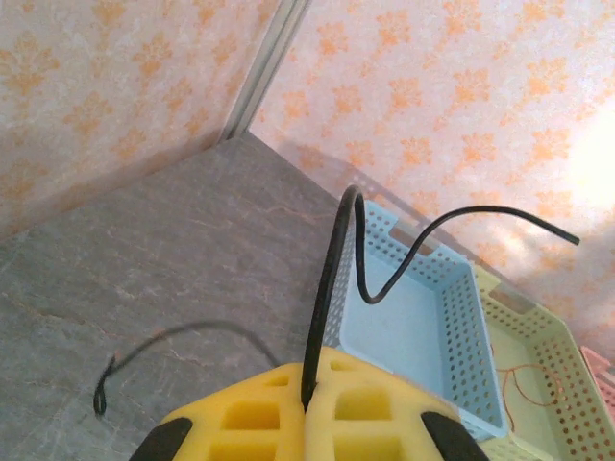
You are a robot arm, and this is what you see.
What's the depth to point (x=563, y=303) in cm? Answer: It's 63.4 centimeters away.
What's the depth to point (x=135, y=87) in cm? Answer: It's 42.1 centimeters away.
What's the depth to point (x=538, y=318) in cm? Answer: It's 64.3 centimeters away.
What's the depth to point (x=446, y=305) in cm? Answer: It's 59.9 centimeters away.
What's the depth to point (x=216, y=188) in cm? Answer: It's 56.2 centimeters away.
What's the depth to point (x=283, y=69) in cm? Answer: It's 64.5 centimeters away.
